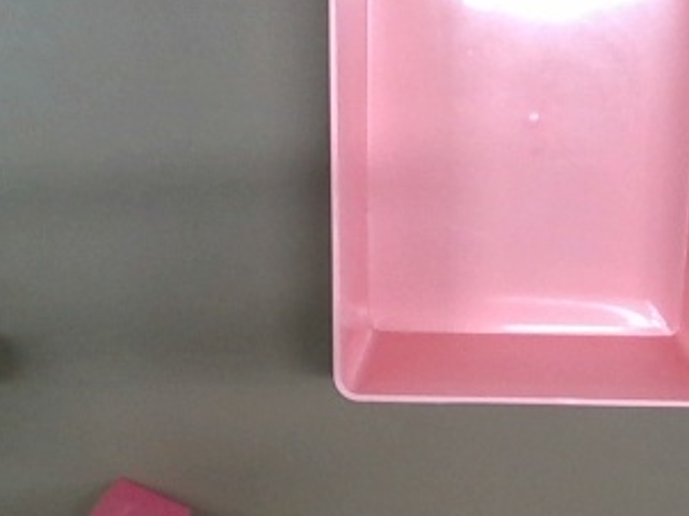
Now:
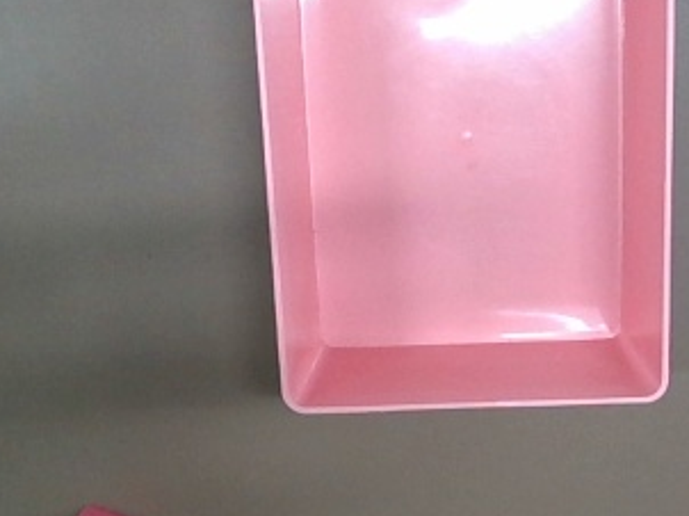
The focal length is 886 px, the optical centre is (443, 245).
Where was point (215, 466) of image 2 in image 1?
[252, 446]
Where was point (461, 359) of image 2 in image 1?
[516, 349]
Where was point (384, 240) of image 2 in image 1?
[441, 222]
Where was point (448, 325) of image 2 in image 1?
[502, 313]
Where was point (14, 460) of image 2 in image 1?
[46, 428]
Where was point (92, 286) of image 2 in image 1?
[135, 254]
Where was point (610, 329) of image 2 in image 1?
[668, 327]
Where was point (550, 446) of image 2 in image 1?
[599, 442]
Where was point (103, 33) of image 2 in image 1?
out of view
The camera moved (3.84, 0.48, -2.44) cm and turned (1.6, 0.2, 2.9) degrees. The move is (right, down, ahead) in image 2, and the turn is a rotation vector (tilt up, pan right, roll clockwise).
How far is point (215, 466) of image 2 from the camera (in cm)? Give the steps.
Match in image 1: (252, 446)
Lens distortion: small
Without the rotation = (252, 446) rotated by (-1.6, -0.2, -2.9) degrees = (259, 482)
Parallax in x = 259 − 215 = 44 px
Pixels from centre = 259 − 443 = -184 px
Depth = (focal length × move right − pixels from centre × move ahead) / parallax = (886 × 3.84 − (-184) × (-2.44)) / 44 = (3402.24 − 448.96) / 44 = 2953.28 / 44 = 67.1 cm
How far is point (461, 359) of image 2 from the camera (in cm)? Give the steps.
Match in image 1: (516, 349)
Lens distortion: small
Without the rotation = (516, 349) rotated by (-1.6, -0.2, -2.9) degrees = (519, 370)
Parallax in x = 519 − 461 = 58 px
Pixels from centre = 519 − 443 = 76 px
Depth = (focal length × move right − pixels from centre × move ahead) / parallax = (886 × 3.84 − 76 × (-2.44)) / 58 = (3402.24 − (-185.44)) / 58 = 3587.68 / 58 = 61.9 cm
